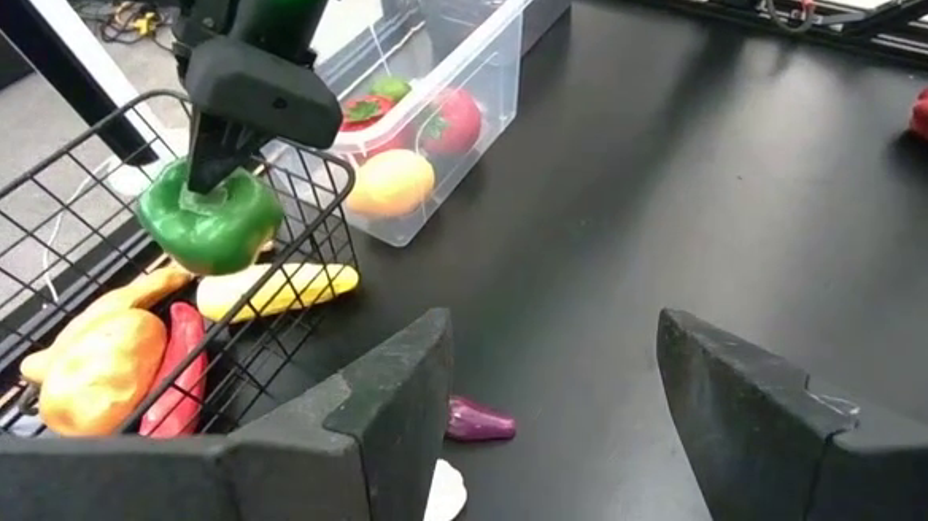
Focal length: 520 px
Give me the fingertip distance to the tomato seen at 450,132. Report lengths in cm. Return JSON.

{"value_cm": 35.2}

